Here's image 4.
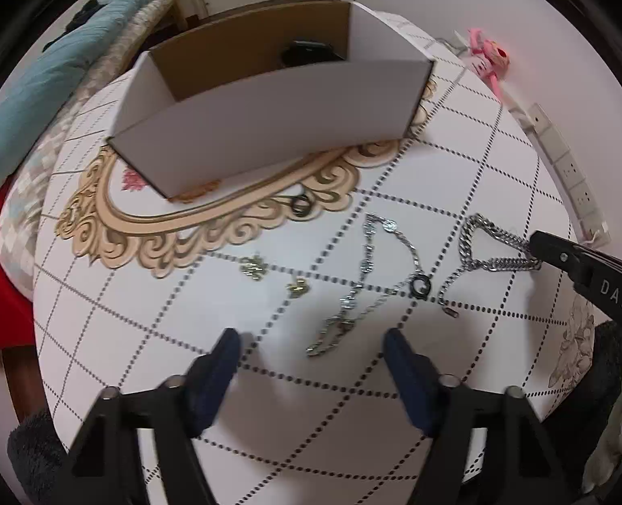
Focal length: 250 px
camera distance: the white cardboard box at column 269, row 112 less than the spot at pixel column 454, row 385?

no

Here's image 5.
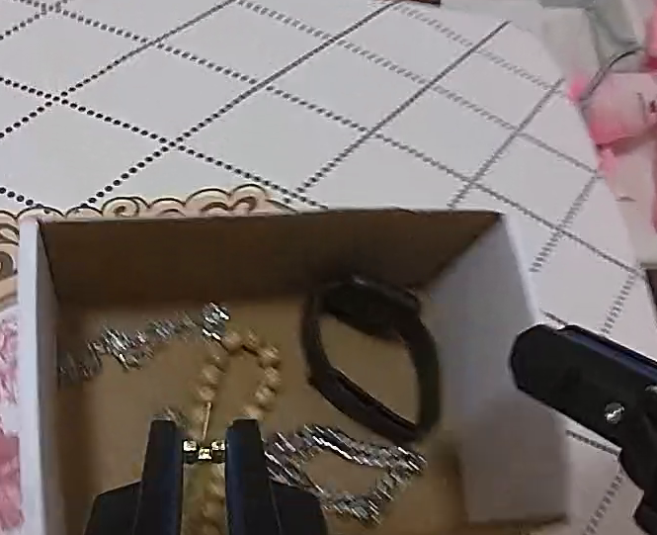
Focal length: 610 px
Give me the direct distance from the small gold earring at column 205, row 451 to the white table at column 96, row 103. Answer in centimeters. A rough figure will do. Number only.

18

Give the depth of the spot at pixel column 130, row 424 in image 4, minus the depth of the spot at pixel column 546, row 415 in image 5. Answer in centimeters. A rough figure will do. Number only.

-16

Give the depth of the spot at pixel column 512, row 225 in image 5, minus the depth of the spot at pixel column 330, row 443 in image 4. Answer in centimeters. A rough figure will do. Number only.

13

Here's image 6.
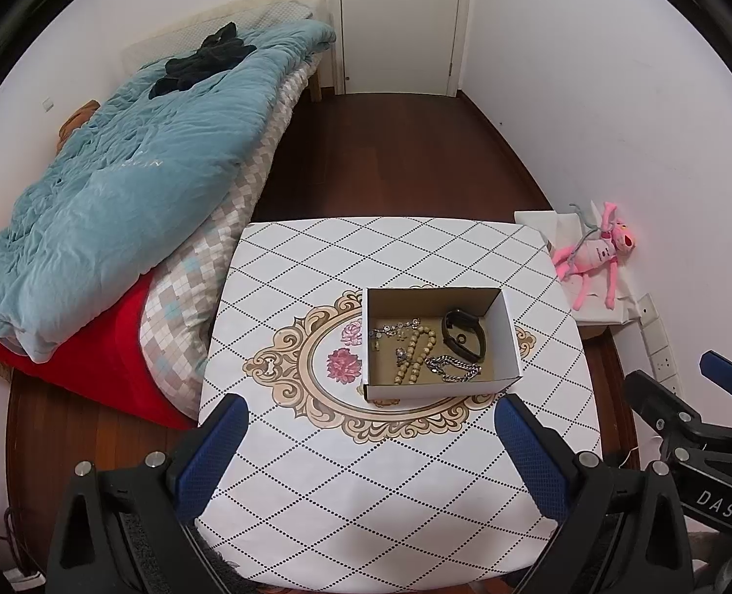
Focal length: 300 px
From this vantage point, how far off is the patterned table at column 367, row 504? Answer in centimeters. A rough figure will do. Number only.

29

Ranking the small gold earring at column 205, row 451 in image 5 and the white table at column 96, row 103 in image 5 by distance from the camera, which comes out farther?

white table

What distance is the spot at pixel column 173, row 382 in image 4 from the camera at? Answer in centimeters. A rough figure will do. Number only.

7

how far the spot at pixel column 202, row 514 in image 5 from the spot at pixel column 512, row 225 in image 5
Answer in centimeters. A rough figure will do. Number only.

16

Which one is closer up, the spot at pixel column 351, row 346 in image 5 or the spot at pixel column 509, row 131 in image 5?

spot at pixel column 351, row 346 in image 5

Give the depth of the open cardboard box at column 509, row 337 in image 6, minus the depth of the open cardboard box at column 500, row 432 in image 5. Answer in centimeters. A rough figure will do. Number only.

9

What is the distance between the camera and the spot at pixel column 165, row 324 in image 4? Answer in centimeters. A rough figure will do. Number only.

13

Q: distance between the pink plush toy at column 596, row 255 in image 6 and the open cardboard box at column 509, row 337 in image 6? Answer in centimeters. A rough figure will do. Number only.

68

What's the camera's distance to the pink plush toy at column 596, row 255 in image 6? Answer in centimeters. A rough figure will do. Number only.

71

